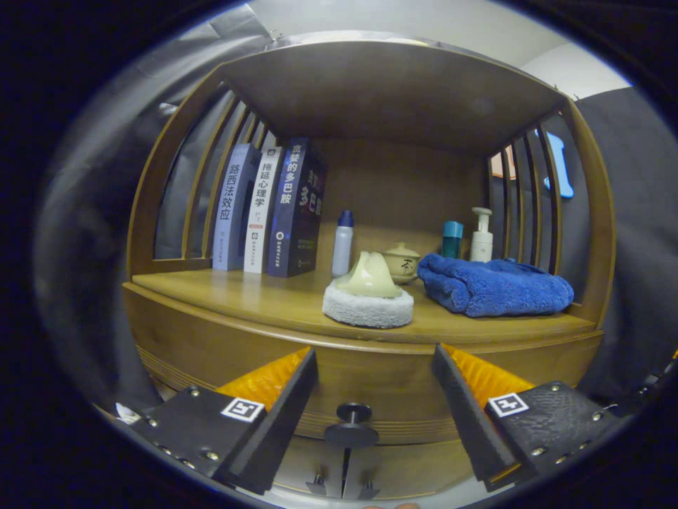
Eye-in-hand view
1. What's the range from the camera to the point at (447, 381)? Answer in cm. Reply in plain English.
The point at (447, 381) appears at a camera distance of 10.2 centimetres.
2. The point at (268, 180) and the point at (558, 213): which is further from the camera? Reply in plain English.
Of the point at (268, 180) and the point at (558, 213), the one with the larger depth is the point at (268, 180).
3. whats closer to the camera the point at (439, 286) or the counter near (258, 297)
Reply in plain English.
Checking the point at (439, 286) against the counter near (258, 297), the one with less depth is the counter near (258, 297).
4. Check whether the distance from the camera to the point at (503, 317) is below 7.8 centimetres. Reply YES or NO.
NO
5. Distance of the point at (380, 172) from the lens? Answer in cm. Reply in plain English.
The point at (380, 172) sits 50.7 centimetres from the camera.
6. distance camera the point at (378, 102)
Answer in cm. Reply in plain English.
From the lens, the point at (378, 102) is about 33.7 centimetres away.
